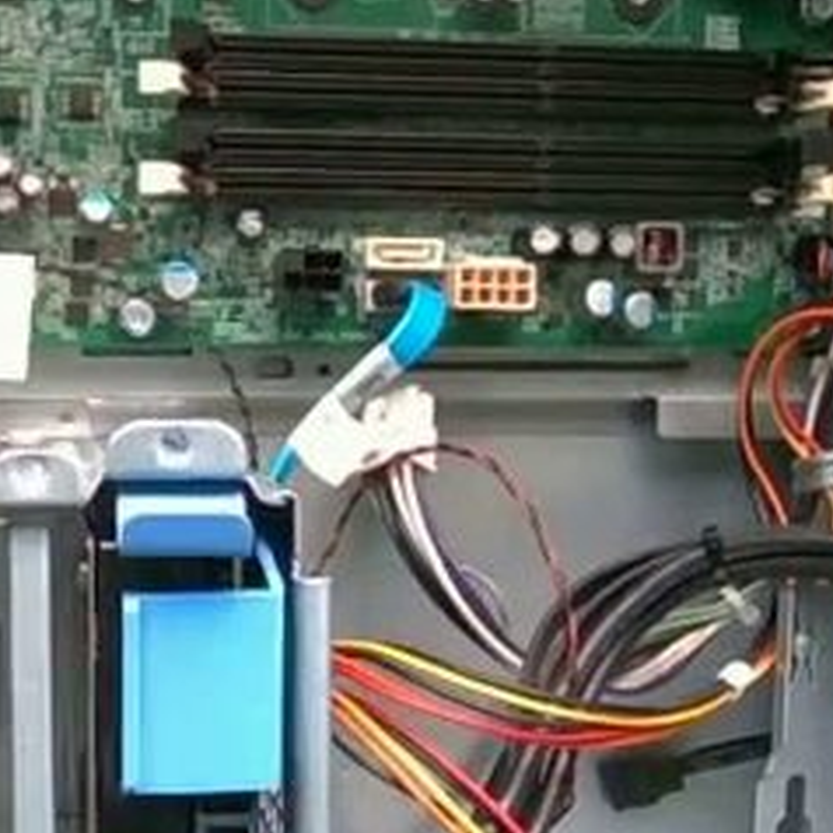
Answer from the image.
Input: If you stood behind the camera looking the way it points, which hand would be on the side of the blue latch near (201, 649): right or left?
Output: left
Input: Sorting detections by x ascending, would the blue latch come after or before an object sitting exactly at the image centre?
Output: before
